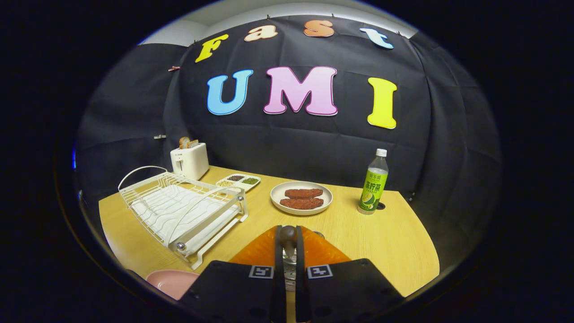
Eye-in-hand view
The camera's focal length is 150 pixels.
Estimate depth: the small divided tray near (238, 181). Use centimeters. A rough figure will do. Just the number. 54
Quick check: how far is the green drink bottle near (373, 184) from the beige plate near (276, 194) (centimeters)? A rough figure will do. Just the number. 29
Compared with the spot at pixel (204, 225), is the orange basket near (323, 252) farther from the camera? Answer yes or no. no
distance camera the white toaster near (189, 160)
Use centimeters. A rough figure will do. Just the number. 49
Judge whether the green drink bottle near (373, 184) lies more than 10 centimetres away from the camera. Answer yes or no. yes
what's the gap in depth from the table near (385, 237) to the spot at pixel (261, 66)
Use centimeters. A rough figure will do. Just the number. 30
